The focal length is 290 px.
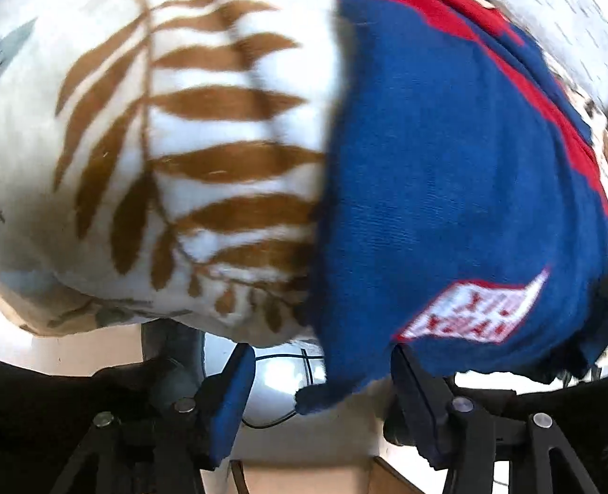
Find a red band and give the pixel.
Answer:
[546, 107]

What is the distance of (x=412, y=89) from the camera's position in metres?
0.08

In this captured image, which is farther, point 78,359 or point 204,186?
point 78,359

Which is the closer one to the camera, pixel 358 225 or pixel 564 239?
pixel 358 225

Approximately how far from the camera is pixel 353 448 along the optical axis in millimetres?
415

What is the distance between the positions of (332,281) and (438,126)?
6.5 cm

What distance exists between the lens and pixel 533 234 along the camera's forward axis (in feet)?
0.34

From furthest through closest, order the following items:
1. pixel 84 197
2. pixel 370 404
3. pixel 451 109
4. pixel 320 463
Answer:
pixel 370 404 > pixel 320 463 > pixel 451 109 > pixel 84 197

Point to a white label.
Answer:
(473,308)

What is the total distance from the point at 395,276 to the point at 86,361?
19.00 inches

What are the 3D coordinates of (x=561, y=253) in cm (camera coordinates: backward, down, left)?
(-11.4, 0.0, -14.3)

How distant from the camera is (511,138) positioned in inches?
4.16

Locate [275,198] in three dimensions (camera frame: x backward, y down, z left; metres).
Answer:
(-0.080, -0.014, 0.008)

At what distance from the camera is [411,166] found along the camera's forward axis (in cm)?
8.1

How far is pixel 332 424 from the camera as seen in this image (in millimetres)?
420

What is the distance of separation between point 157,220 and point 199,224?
13 mm

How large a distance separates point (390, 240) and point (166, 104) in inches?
2.98

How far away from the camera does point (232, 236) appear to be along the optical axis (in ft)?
0.28

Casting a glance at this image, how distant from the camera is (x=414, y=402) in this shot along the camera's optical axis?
0.08m
